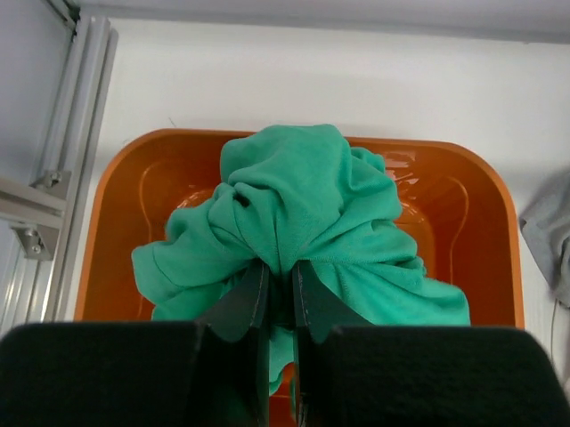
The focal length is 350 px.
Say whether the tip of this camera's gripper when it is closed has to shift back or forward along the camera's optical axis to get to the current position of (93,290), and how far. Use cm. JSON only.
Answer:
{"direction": "forward", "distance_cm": 16.3}

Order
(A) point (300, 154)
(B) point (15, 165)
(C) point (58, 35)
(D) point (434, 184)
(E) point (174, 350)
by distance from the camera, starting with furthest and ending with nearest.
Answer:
1. (C) point (58, 35)
2. (B) point (15, 165)
3. (D) point (434, 184)
4. (A) point (300, 154)
5. (E) point (174, 350)

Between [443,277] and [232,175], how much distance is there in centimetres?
35.4

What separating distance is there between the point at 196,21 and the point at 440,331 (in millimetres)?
634

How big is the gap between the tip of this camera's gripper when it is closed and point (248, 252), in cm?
1.6

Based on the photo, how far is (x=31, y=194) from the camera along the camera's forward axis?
0.397 meters

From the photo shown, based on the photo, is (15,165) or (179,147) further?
(15,165)

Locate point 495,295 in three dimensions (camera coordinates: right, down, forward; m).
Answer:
(0.192, 0.071, 0.319)

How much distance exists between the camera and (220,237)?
0.146m

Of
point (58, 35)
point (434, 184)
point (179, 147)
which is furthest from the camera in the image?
point (58, 35)

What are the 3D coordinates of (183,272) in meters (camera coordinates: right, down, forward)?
(-0.046, 0.023, 0.152)

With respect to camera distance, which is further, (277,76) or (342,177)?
(277,76)

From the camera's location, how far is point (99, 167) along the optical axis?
0.507 m

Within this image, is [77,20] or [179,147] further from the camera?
[77,20]

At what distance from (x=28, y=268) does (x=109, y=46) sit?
0.351 meters

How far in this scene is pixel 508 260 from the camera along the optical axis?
11.94 inches

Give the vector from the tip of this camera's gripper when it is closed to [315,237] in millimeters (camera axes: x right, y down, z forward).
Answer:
(14, -9, 0)

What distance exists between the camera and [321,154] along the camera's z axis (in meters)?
0.160

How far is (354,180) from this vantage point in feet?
0.543

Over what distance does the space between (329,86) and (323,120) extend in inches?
2.22

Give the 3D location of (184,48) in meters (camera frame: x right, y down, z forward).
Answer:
(-0.160, -0.267, 0.542)

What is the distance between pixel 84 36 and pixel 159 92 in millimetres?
149

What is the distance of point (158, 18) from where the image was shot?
556 mm

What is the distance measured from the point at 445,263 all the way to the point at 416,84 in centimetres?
27.6

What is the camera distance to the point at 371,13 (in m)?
0.531

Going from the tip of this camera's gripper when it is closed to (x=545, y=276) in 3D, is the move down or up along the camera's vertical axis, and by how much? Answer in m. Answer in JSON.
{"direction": "down", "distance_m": 0.059}

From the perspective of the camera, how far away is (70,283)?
47.6cm
